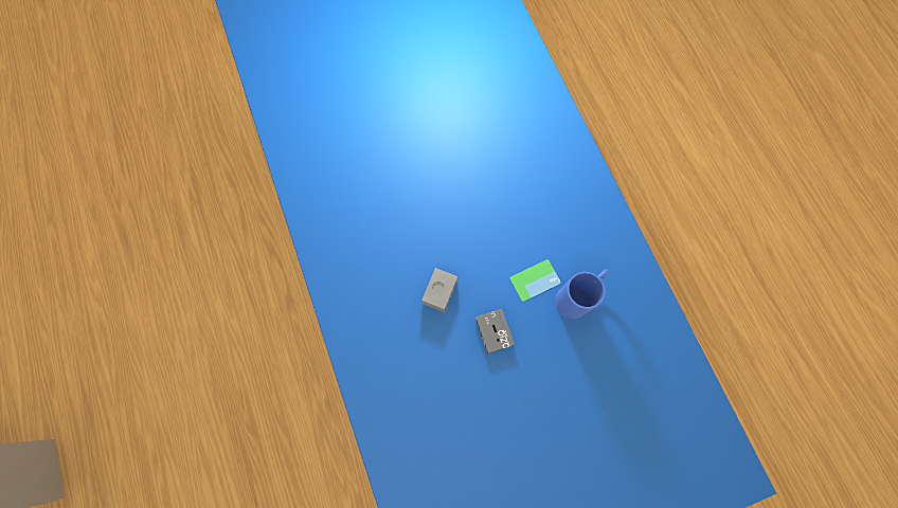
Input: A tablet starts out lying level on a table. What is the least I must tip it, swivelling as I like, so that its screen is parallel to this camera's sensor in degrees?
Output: 16°
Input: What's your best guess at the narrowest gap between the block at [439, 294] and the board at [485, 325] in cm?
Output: 5.9 centimetres
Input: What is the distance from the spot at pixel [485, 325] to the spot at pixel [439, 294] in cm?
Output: 10.3 centimetres
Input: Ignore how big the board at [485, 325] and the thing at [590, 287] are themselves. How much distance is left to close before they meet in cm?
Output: 10.3 centimetres
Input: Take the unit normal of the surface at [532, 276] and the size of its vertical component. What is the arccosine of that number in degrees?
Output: 0°
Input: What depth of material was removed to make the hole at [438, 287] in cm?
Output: 0.3 centimetres
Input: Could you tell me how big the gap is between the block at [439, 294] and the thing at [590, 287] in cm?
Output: 19.2 centimetres
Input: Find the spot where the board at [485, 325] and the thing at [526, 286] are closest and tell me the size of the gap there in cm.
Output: 4.4 centimetres
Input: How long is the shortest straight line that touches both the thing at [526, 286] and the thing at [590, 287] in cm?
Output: 0.9 centimetres
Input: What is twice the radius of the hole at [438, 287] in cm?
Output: 2.3 centimetres
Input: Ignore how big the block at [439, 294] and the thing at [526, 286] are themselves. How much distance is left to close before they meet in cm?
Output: 10.2 centimetres
